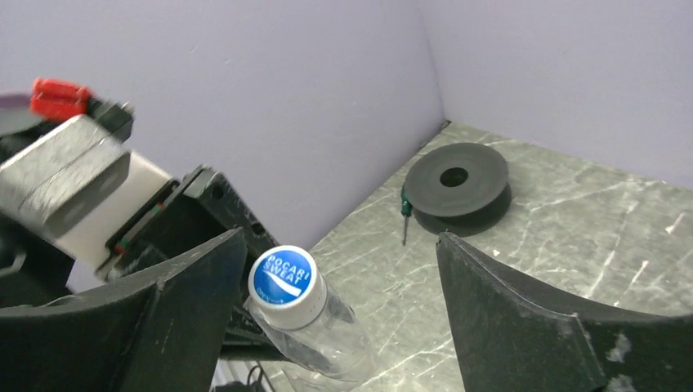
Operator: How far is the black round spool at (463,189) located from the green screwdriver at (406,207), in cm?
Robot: 13.8 centimetres
